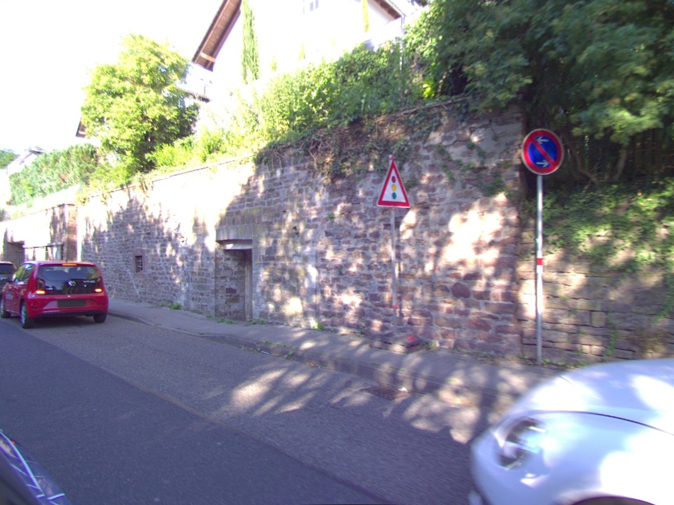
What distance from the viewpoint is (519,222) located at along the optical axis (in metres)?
5.74

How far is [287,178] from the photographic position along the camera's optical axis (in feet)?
29.6

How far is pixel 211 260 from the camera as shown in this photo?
11.0 m

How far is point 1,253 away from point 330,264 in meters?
31.0

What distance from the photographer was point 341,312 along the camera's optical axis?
8016mm

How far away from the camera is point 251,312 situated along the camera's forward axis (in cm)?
1164

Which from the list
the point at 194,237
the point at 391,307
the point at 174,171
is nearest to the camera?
the point at 391,307

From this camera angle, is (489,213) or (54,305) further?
(54,305)

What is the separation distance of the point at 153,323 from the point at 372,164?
6.70m

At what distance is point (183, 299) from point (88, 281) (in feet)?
8.21

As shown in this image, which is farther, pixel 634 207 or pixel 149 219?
pixel 149 219

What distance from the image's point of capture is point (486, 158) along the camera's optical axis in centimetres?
607

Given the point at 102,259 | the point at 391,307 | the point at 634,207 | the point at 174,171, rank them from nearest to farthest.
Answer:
the point at 634,207
the point at 391,307
the point at 174,171
the point at 102,259

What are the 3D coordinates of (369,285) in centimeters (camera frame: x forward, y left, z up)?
(755, -59, -58)

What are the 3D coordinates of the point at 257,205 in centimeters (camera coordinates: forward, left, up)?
(970, 181, 104)

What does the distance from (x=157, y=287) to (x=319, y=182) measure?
292 inches

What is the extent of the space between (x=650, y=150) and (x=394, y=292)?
4191mm

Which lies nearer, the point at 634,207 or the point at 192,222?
the point at 634,207

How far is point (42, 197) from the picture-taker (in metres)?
26.8

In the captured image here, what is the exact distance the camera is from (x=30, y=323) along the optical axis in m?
9.24

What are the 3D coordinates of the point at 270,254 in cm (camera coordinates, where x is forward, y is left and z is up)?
(940, 147, -4)

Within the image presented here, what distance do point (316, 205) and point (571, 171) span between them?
456 centimetres

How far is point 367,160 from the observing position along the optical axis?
749 centimetres
